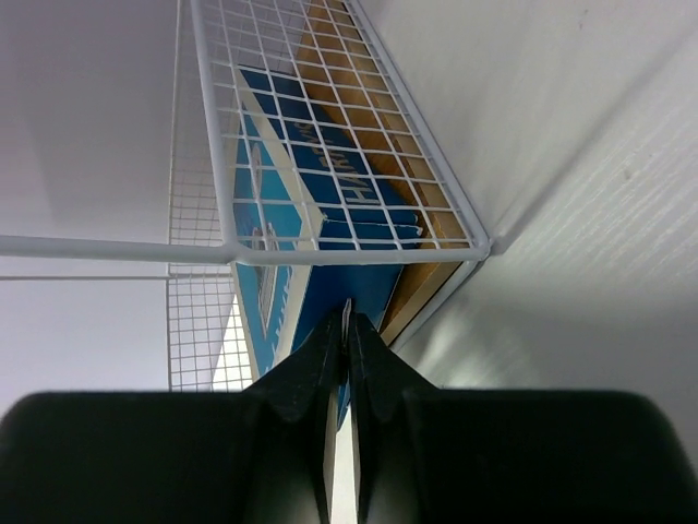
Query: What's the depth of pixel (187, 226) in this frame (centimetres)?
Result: approximately 37.0 centimetres
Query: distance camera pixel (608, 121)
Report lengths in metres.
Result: approximately 0.099 metres
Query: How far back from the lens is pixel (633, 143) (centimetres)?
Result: approximately 9.4 centimetres
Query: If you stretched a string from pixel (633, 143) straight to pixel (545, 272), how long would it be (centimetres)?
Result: approximately 3.7 centimetres
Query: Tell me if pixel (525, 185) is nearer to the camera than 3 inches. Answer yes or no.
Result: no
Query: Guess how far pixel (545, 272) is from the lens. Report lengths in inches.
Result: approximately 4.6 inches
